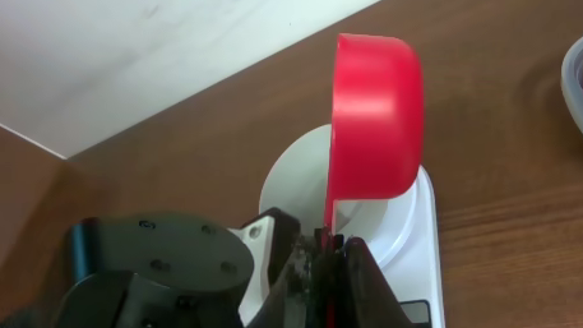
how far should the hand go to the side and up or down to be in front of the scoop
A: right by 1.0 cm; down by 2.5 cm B: right by 1.0 cm; up by 2.5 cm
Answer: B: right by 1.0 cm; up by 2.5 cm
What's the approach-axis offset to the scoop from the fingertips?
A: 1.2 cm B: 2.3 cm C: 4.3 cm
Answer: B: 2.3 cm
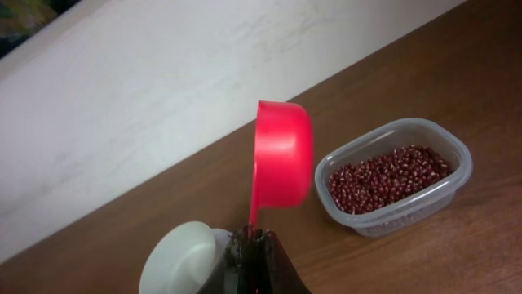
how far should the hand go to the side and up or down to be in front of the scoop at column 283, row 151
A: right by 1.0 cm; down by 2.5 cm B: right by 1.0 cm; up by 2.5 cm
Answer: B: right by 1.0 cm; up by 2.5 cm
What's the approach-axis offset to the bowl at column 406, row 131 from the fingertips?
A: 52.1 cm B: 24.9 cm
Answer: B: 24.9 cm
